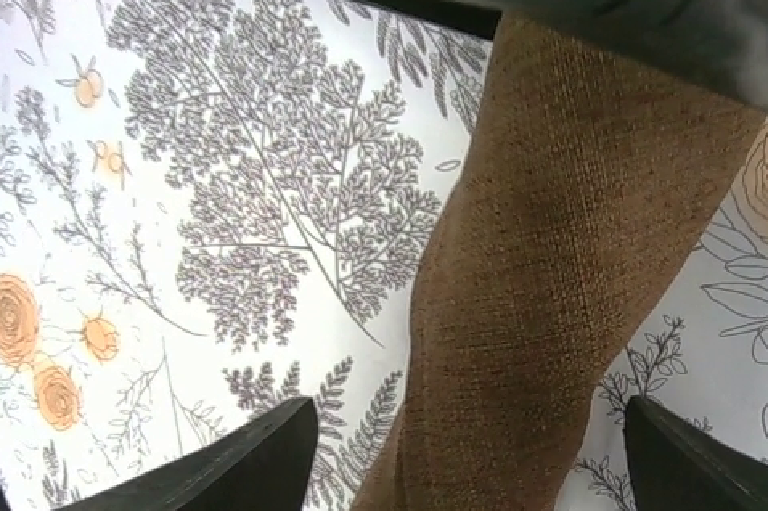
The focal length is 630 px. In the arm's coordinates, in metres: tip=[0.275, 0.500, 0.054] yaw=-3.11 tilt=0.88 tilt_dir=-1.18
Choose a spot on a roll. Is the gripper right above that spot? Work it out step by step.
Roll: pixel (522, 323)
Going straight down, the gripper lands at: (468, 411)
Error right in the image: about 0.016 m
Error up in the image: about 0.022 m
Image right, in the arm's axes = (cos(yaw), sin(yaw)) = (cos(-3.11), sin(-3.11)) = (-1.000, -0.032)
Image up, in the arm's axes = (-sin(yaw), cos(yaw)) = (0.032, -1.000)
Move = error right * image right + error up * image up = 0.016 * (-1.000, -0.032) + 0.022 * (0.032, -1.000) = (-0.015, -0.023) m
Target = tip + move = (0.275, 0.500) + (-0.015, -0.023) = (0.260, 0.477) m
Length of the move = sqrt((-0.015)^2 + (-0.023)^2) = 0.027 m
Lined up (within 0.02 m)? 0.027 >= 0.02, so no
